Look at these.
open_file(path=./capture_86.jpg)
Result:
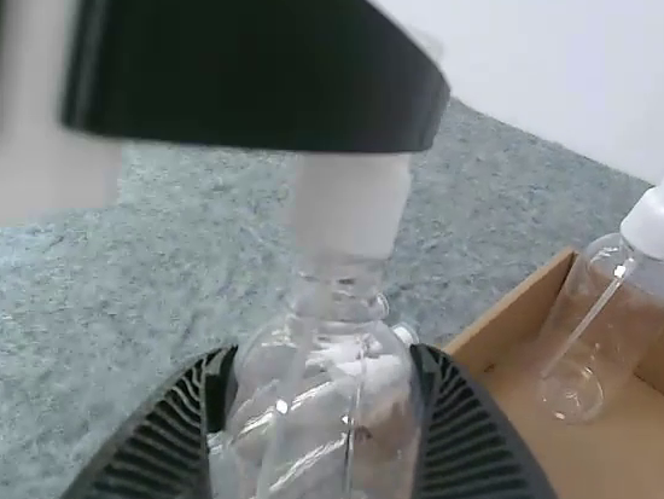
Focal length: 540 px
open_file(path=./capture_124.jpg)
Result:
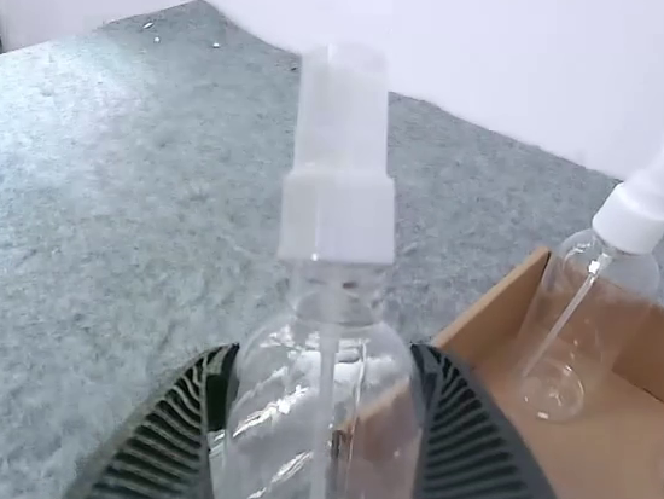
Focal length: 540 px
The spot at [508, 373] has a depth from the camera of 0.295 m.
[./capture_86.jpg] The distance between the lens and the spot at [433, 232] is 0.388 m.
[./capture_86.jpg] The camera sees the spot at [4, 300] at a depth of 0.322 m.
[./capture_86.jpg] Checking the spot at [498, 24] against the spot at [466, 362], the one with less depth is the spot at [466, 362].
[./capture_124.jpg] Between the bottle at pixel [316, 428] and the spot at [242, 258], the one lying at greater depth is the spot at [242, 258].
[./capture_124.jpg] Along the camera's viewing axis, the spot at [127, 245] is 0.366 m out.
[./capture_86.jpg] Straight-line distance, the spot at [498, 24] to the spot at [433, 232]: 0.224 m.
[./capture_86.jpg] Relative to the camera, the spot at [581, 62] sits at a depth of 0.450 m.
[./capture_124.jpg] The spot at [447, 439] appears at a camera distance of 0.089 m.
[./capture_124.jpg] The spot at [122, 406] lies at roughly 0.274 m from the camera.
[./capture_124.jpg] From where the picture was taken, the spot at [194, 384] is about 0.106 m away.
